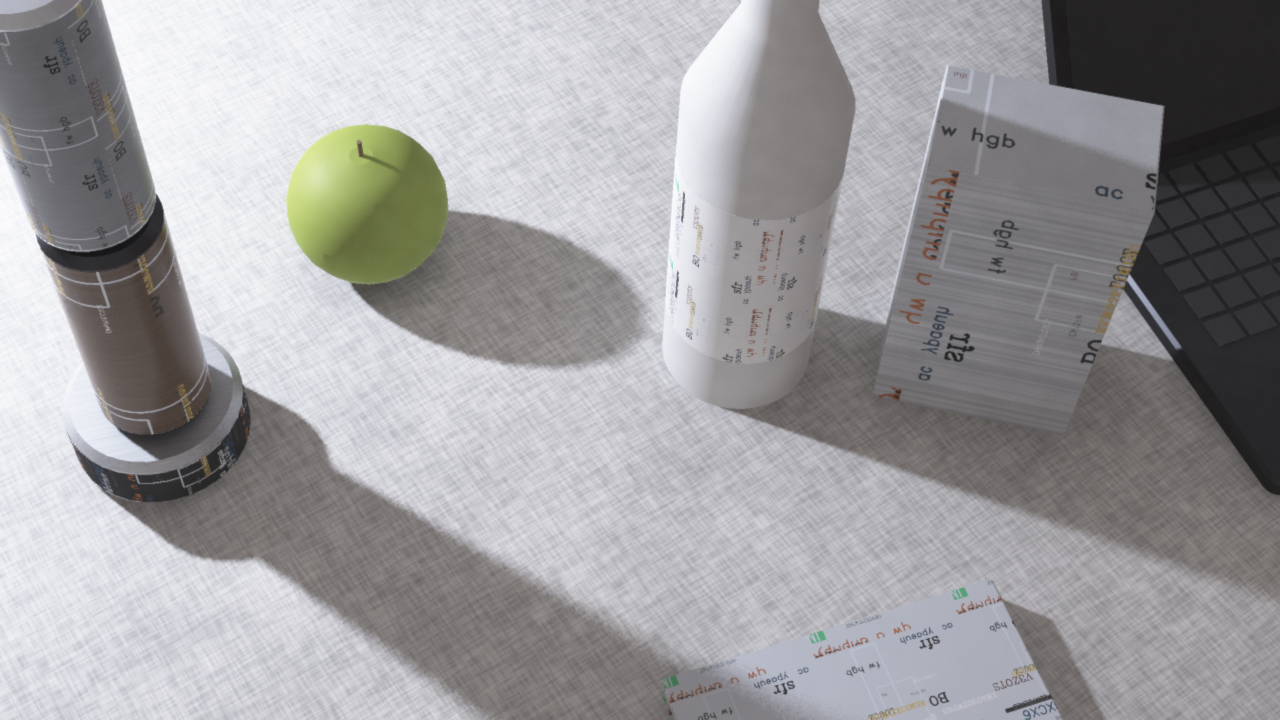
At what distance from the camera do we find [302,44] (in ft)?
3.48

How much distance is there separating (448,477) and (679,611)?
0.435 feet

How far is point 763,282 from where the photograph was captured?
2.760 feet

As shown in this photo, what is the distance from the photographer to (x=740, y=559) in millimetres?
878

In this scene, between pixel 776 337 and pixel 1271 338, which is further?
pixel 1271 338

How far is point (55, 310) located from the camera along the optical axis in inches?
37.35

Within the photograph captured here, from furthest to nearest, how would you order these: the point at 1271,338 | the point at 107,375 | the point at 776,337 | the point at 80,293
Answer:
the point at 1271,338, the point at 776,337, the point at 107,375, the point at 80,293

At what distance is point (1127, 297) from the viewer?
0.98 m

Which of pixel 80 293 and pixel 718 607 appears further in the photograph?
pixel 718 607

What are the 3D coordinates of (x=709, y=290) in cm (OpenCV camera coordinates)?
(3.2, -3.2, 85.6)

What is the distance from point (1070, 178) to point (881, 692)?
242 millimetres

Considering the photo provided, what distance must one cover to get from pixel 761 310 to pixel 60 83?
335 millimetres

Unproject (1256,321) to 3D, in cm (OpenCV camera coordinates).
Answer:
(31.9, -2.0, 95.3)

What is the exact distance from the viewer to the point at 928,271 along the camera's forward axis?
845 millimetres

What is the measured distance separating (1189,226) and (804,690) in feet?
1.16

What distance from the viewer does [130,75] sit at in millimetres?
1044

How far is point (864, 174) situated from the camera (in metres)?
1.02

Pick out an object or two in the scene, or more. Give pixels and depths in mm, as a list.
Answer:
- box [1017, 247]: 817 mm
